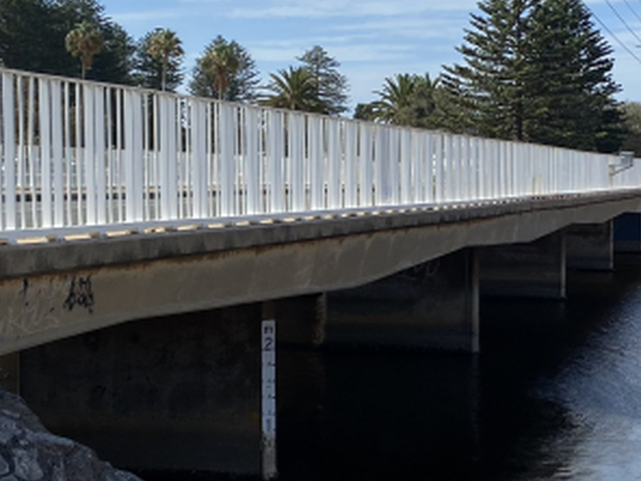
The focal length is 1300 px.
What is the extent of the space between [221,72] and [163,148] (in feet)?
218

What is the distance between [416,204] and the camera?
781 inches

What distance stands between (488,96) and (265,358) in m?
64.9

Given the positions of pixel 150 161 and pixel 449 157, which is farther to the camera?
pixel 449 157

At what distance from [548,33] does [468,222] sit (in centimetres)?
5637

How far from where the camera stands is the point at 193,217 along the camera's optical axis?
1218cm

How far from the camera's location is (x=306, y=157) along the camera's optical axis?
51.4 ft

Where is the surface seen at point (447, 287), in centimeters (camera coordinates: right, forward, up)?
(255, 2602, -94)

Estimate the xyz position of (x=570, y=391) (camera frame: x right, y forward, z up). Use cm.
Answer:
(445, 2274, -269)

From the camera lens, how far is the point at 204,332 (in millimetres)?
14990

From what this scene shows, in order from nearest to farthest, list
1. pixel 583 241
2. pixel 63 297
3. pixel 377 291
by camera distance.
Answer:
pixel 63 297 → pixel 377 291 → pixel 583 241

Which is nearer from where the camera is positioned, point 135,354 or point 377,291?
point 135,354

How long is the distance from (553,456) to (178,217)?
794cm

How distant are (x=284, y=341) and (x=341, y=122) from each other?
33.8ft

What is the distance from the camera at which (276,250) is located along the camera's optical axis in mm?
13636

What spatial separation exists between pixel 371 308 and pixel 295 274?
1204 centimetres

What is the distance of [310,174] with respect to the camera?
15.4 m

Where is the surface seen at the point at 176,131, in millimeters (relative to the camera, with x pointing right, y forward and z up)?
(-1271, 11922, 982)

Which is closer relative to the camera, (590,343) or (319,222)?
(319,222)

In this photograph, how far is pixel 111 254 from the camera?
10.2m

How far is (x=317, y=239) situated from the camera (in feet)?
48.5

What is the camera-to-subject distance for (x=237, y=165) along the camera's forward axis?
1337 cm

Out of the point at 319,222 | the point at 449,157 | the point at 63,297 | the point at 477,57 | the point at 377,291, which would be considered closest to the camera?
the point at 63,297
